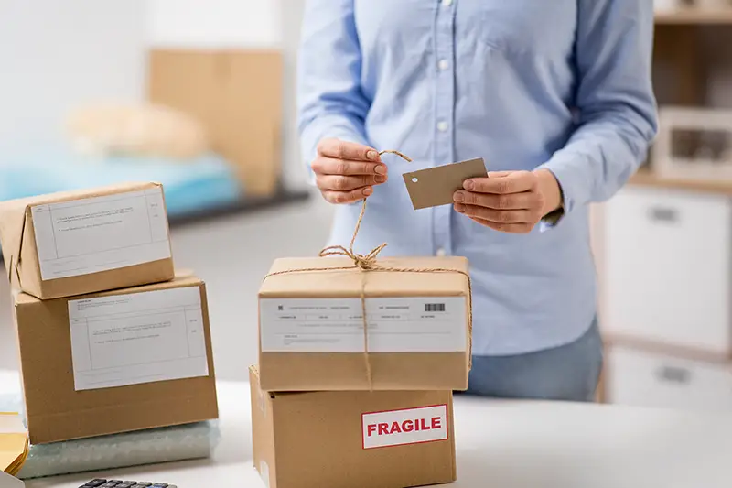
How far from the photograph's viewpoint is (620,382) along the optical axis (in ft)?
8.98

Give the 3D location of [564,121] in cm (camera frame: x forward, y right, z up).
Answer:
(141, 30, 18)

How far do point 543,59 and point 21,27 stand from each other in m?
2.75

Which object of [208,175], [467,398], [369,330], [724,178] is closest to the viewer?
[369,330]

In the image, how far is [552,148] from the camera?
1.42 metres

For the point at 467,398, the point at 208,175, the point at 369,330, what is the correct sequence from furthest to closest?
the point at 208,175
the point at 467,398
the point at 369,330

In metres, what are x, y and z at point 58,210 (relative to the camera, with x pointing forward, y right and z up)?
(1.12, -0.37, 0.04)

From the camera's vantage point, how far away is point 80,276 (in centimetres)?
114

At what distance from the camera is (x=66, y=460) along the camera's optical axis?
1.16 metres

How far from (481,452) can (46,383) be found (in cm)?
55

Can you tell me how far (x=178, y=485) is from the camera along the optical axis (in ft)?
3.65

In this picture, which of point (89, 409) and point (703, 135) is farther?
point (703, 135)

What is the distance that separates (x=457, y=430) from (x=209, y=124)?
9.05 ft

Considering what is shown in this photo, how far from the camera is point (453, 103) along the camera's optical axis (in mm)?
1354

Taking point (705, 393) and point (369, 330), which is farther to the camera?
point (705, 393)

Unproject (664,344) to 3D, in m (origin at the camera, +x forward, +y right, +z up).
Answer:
(2.69, 0.86, -0.29)

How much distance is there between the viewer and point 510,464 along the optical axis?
115 centimetres

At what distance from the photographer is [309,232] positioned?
368 cm

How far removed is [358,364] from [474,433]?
294mm

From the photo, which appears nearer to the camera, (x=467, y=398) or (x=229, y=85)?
(x=467, y=398)

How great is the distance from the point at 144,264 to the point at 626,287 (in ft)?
6.11

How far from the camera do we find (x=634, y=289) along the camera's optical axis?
271 centimetres

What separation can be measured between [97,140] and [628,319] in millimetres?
2120
